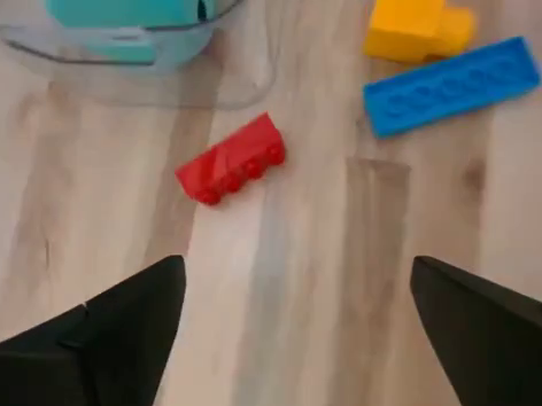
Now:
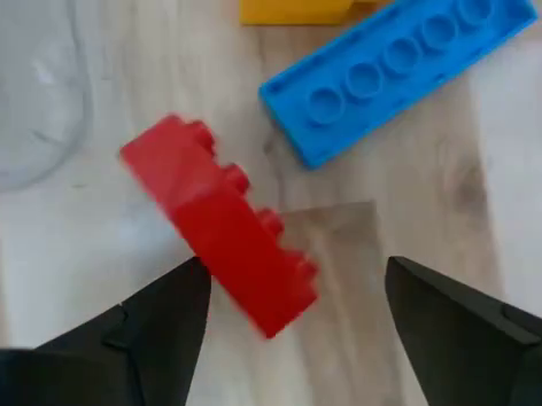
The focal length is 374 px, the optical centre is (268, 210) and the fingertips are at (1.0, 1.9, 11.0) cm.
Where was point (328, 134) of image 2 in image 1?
[393, 120]
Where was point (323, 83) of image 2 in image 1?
[399, 92]
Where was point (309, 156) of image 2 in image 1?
[378, 130]
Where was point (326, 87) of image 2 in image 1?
[400, 95]
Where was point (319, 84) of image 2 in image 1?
[397, 92]
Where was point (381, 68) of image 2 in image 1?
[435, 91]
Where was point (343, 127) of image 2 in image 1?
[403, 118]
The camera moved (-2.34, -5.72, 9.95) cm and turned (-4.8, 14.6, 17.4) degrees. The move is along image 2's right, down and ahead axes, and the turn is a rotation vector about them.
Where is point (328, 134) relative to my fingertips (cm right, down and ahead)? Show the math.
Same point in image 1: (393, 120)
Lens distortion: small
Without the rotation = (393, 120) rotated by (4.8, -14.6, -17.4) degrees = (260, 72)
Parallax in x = 260 - 328 = -68 px
Pixels from centre = 260 - 268 = -8 px
Depth = (focal length * move right - pixels from centre * move ahead) / parallax = (374 * (-2.34) - (-8) * 9.95) / (-68) = (-875.16 - (-79.6)) / (-68) = -795.56 / (-68) = 11.7 cm
Right of the camera = (x - centre x) * depth / focal length = (328 - 268) * 11.7 / 374 = 1.9 cm
Down from the camera = (y - centre y) * depth / focal length = (134 - 210) * 11.7 / 374 = -2.4 cm
From the fingertips = (right, down, depth) - fingertips = (1.9, -2.4, 11.7) - (1.0, 1.9, 11.0) = (0.9, -4.3, 0.7) cm
Between the fingers? no
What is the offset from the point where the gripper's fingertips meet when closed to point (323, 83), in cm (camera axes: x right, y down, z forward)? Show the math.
Same point in image 1: (399, 92)
Lens distortion: small
Without the rotation = (399, 92) rotated by (4.8, -14.6, -17.4) degrees = (258, 43)
Parallax in x = 258 - 323 = -65 px
Pixels from centre = 258 - 268 = -10 px
Depth = (focal length * move right - pixels from centre * move ahead) / parallax = (374 * (-2.34) - (-10) * 9.95) / (-65) = (-875.16 - (-99.5)) / (-65) = -775.66 / (-65) = 11.9 cm
Right of the camera = (x - centre x) * depth / focal length = (323 - 268) * 11.9 / 374 = 1.8 cm
Down from the camera = (y - centre y) * depth / focal length = (83 - 210) * 11.9 / 374 = -4.0 cm
From the fingertips = (right, down, depth) - fingertips = (1.8, -4.0, 11.9) - (1.0, 1.9, 11.0) = (0.8, -5.9, 0.9) cm
Between the fingers? no
